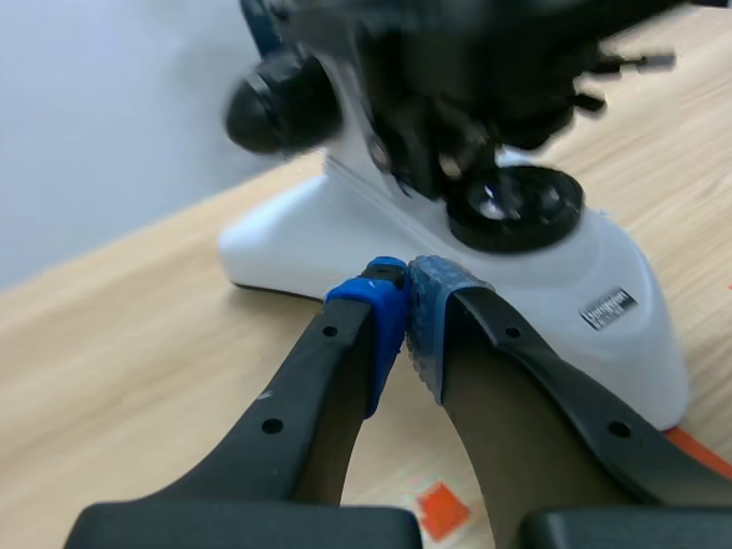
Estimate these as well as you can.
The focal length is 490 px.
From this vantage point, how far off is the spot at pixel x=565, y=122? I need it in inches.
That's 7.5 inches.
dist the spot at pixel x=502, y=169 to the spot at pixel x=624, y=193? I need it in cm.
The distance is about 16.2 centimetres.
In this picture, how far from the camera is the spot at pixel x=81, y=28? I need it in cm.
Depth: 100.0 centimetres.
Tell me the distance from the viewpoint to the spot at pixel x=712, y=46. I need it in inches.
Depth: 20.6 inches.
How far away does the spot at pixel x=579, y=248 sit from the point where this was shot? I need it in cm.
Approximately 22.4 centimetres.
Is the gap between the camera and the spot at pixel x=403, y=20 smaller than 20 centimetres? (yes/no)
Yes
